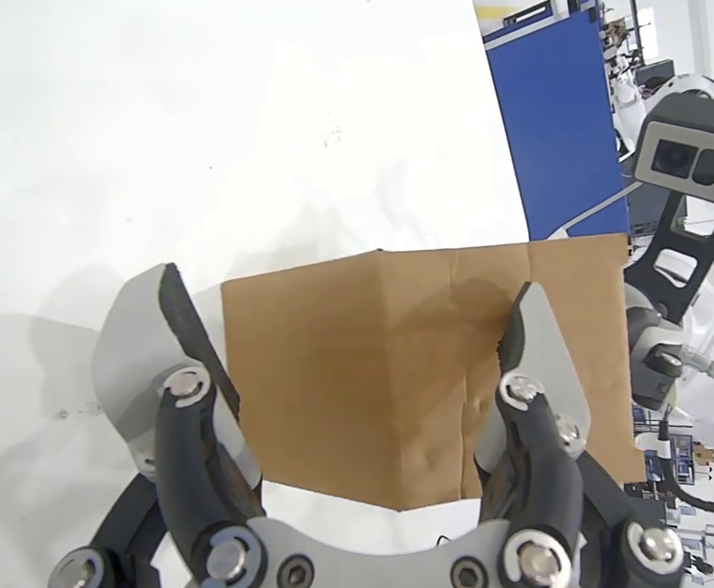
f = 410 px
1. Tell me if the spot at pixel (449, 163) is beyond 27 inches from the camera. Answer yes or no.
no
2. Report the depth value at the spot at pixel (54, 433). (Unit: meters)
That's 0.12 meters.
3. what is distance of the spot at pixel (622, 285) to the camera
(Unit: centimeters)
I'd estimate 13 centimeters.
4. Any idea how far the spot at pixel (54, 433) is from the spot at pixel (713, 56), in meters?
Best guess: 7.93 meters.
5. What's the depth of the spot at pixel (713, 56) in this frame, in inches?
Somewhere near 203 inches.
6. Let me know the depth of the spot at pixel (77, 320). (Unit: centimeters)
Roughly 13 centimeters from the viewpoint.
